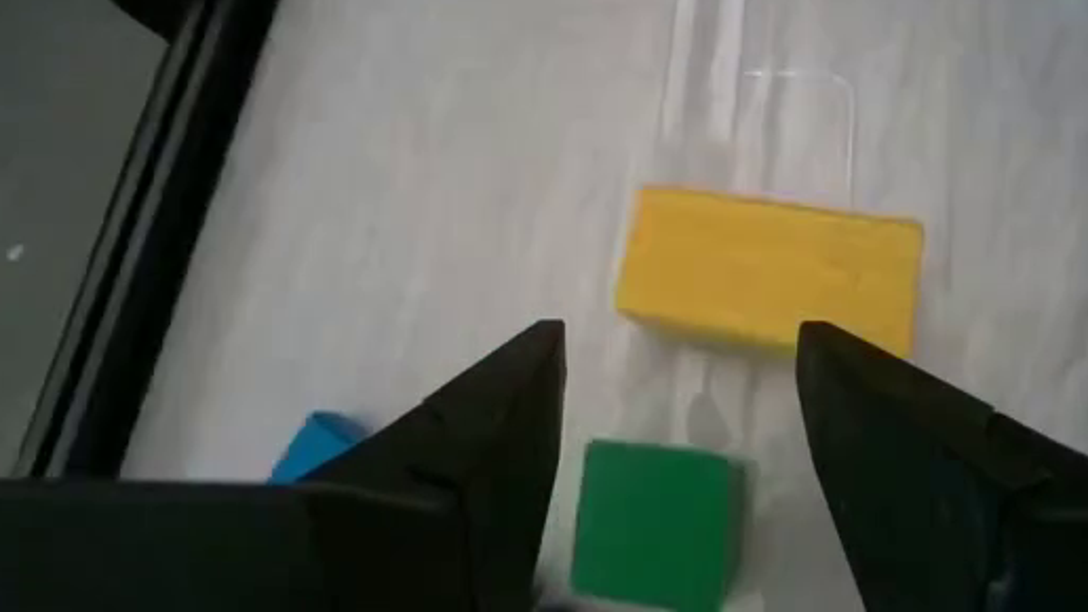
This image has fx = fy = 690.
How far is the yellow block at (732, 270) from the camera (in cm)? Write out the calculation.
Actual size ~ 5.9 cm
Edges: (624, 255), (917, 296)
Apparent size = sqrt((917 - 624)**2 + (296 - 255)**2) = 296 px
Distance from the camera = focal length * actual size / apparent size = 690 * 5.9 / 296 = 13.8 cm
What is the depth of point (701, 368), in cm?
16.7
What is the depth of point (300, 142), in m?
0.23
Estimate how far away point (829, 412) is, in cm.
9.2
